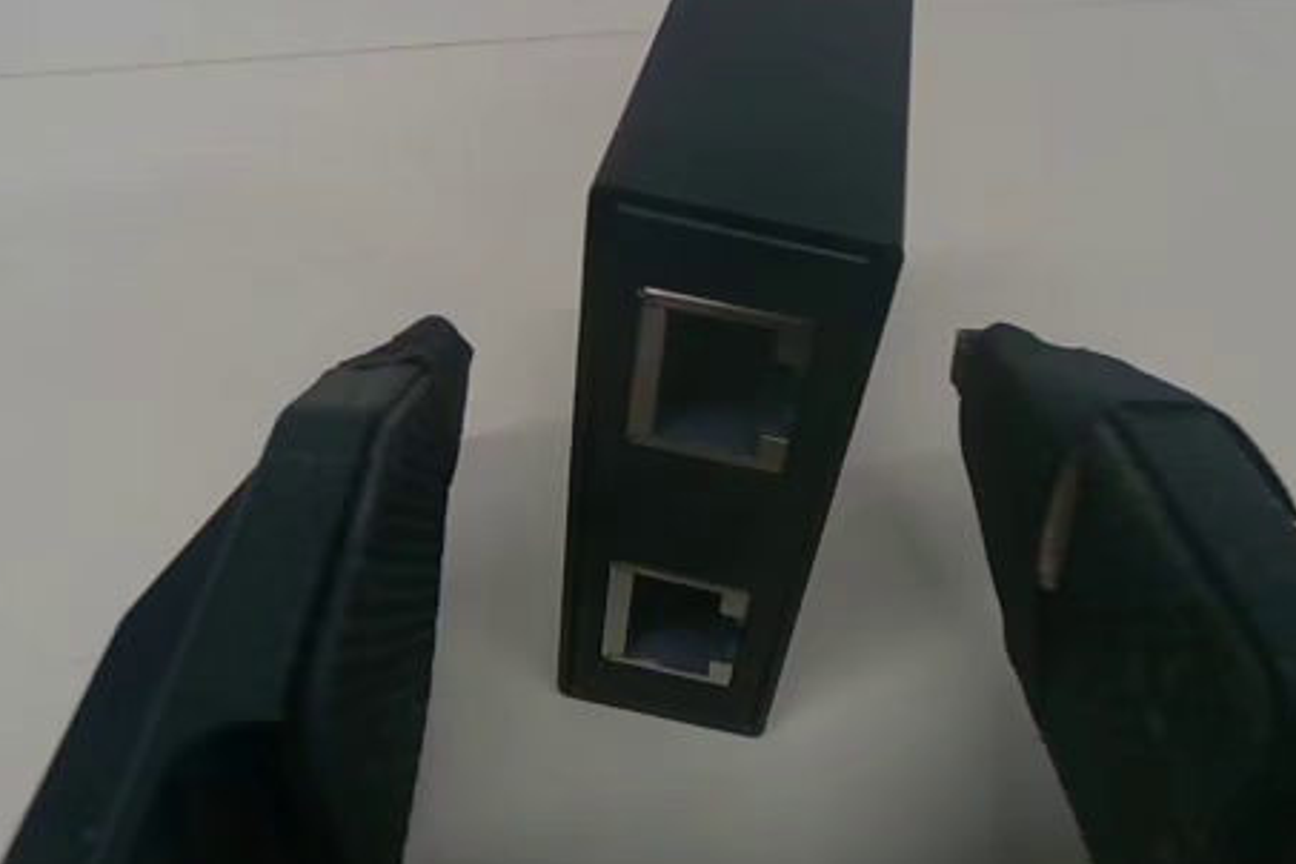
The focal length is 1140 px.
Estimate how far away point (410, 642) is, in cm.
8.1
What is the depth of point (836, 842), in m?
0.093
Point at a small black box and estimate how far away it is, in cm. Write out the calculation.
Location: (745, 150)
Opposite edges: (582, 288), (876, 352)
Span in the image = sqrt((876 - 582)**2 + (352 - 288)**2) = 301 px
Real span ~ 2.1 cm
Distance from the camera = focal length * real span / span in the image = 1140 * 2.1 / 301 = 8.0 cm
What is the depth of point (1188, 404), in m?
0.076
